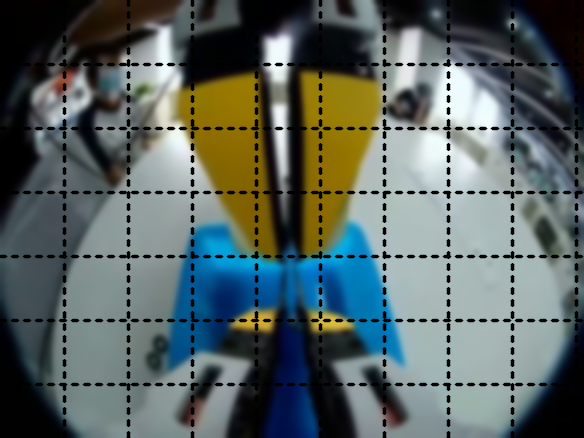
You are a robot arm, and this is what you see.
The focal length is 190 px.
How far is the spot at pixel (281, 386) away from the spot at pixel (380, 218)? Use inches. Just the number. 8.2
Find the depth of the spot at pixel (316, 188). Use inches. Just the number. 1.8
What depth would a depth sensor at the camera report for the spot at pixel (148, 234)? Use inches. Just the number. 7.1
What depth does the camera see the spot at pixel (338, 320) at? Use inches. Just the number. 3.5
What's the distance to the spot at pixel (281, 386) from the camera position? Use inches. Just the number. 3.8
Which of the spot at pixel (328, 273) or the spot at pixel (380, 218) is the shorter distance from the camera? spot at pixel (328, 273)
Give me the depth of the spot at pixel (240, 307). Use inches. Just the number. 5.4
